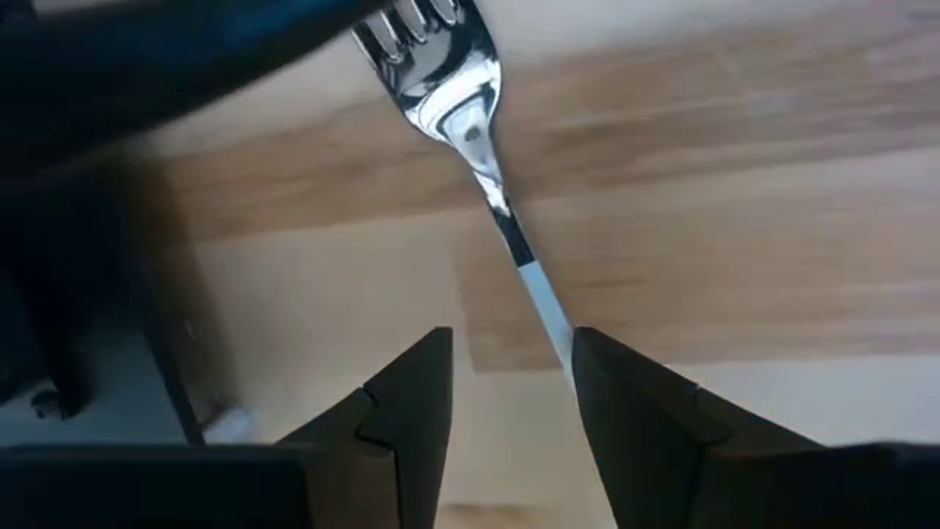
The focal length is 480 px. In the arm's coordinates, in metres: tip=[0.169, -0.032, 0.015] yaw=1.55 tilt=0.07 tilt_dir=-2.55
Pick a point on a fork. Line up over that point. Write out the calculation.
Fork: at (473, 146)
Spot straight below the gripper: (516, 341)
Gap right in the image ≈ -0.010 m
Gap up in the image ≈ 0.046 m
Image right, in the arm's axes = (cos(yaw), sin(yaw)) = (cos(1.55), sin(1.55)) = (0.021, 1.000)
Image up, in the arm's axes = (-sin(yaw), cos(yaw)) = (-1.000, 0.021)
Move = gap right × image right + gap up × image up = -0.010 × (0.021, 1.000) + 0.046 × (-1.000, 0.021) = (-0.046, -0.009) m
Target = tip + move = (0.169, -0.032) + (-0.046, -0.009) = (0.123, -0.041) m
Distance to move = √((-0.046)² + (-0.009)²) = 0.047 m
Lined up before moving (within 0.02 m)? 0.047 ≥ 0.02, so no
